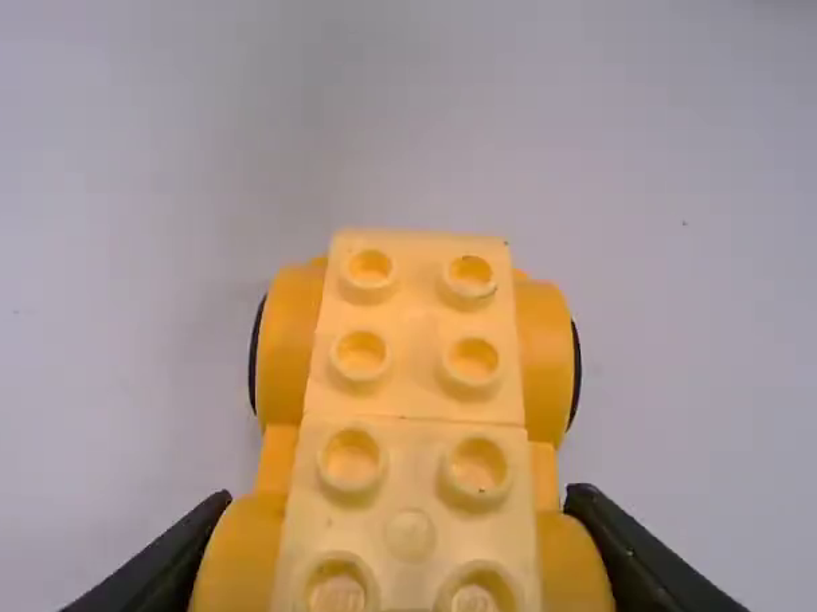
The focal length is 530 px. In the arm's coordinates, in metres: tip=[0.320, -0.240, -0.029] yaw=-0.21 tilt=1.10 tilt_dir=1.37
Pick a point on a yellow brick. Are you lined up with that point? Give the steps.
Yellow brick: pixel (409, 544)
Spot straight below the gripper: (401, 517)
Error right in the picture ≈ 0.002 m
Error up in the picture ≈ -0.012 m
Picture right, in the arm's axes = (cos(yaw), sin(yaw)) = (cos(-0.21), sin(-0.21)) = (0.978, -0.208)
Picture up, in the arm's axes = (-sin(yaw), cos(yaw)) = (0.208, 0.978)
Move = error right × picture right + error up × picture up = 0.002 × (0.978, -0.208) + (-0.012) × (0.208, 0.978) = (-0.001, -0.012) m
Goal = tip + move = (0.320, -0.240) + (-0.001, -0.012) = (0.319, -0.252) m
Length of the move = √((-0.001)² + (-0.012)²) = 0.012 m
Lined up (within 0.02 m)? 0.012 < 0.02, so yes
